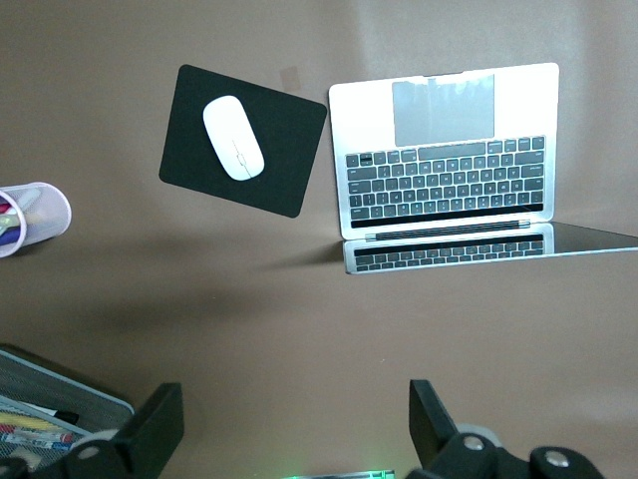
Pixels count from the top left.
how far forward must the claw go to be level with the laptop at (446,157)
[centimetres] About 37.7 centimetres.
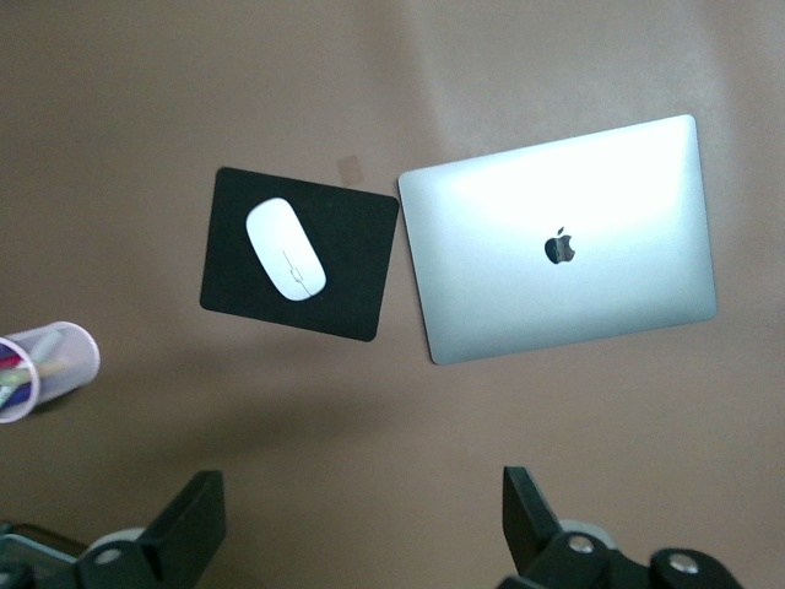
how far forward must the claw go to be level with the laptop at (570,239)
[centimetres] About 33.9 centimetres.
